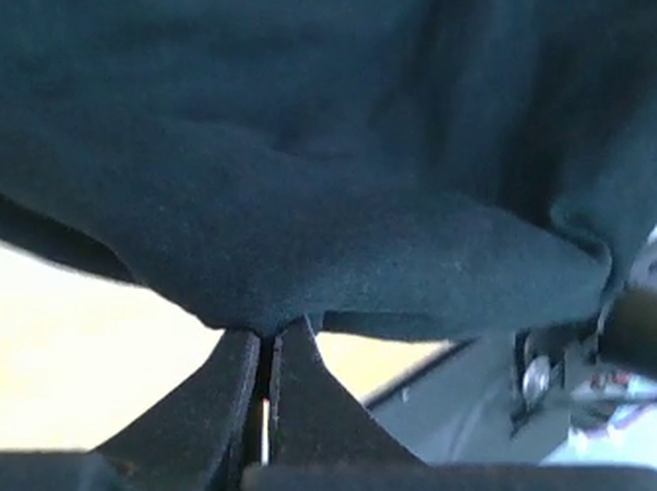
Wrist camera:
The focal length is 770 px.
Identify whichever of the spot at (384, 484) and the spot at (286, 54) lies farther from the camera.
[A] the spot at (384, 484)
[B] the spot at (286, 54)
B
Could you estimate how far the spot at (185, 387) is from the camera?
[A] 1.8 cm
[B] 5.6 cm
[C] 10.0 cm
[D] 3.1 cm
C
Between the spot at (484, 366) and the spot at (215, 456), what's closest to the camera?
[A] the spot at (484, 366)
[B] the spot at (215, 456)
B
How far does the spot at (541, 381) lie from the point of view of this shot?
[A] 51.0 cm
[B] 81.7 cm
A
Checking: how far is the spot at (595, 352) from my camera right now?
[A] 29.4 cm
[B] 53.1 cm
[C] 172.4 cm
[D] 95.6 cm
B
